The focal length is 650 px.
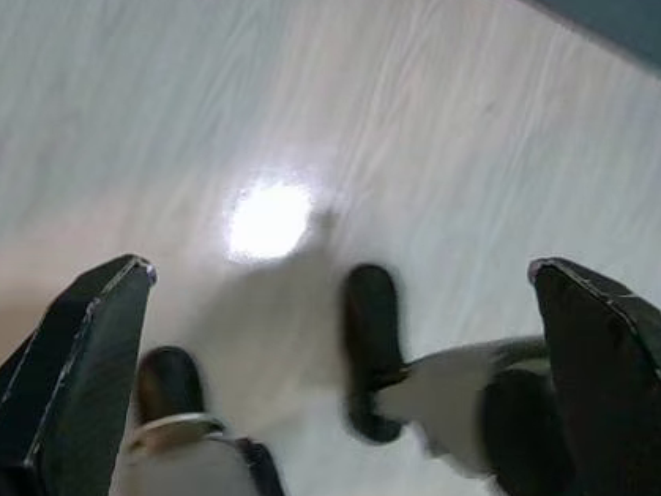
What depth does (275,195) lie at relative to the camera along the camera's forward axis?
0.650m

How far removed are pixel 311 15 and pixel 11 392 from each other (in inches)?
24.52

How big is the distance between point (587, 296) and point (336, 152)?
1.911ft

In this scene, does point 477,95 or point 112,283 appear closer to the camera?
point 112,283

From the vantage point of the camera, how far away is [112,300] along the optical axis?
0.090m

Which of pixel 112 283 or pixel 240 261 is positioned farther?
pixel 240 261

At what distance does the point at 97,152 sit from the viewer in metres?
0.592

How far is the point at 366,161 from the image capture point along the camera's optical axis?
67.8 centimetres

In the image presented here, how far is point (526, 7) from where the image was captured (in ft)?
2.370

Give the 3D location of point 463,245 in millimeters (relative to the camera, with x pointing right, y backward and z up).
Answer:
(146, -719, 3)

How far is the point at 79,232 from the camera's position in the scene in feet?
1.954

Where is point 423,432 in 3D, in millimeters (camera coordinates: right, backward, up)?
(71, -510, -142)

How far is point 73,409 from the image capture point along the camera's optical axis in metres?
0.075

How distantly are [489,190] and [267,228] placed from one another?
0.257 meters

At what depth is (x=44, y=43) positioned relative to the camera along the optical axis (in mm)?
578

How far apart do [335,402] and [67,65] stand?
425mm

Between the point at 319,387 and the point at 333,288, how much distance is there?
0.337 ft

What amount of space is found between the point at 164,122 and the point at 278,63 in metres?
0.128

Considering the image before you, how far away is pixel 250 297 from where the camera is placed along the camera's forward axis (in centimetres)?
65.0

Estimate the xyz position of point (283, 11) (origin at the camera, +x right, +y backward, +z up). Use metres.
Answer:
(-0.048, -0.634, 0.238)
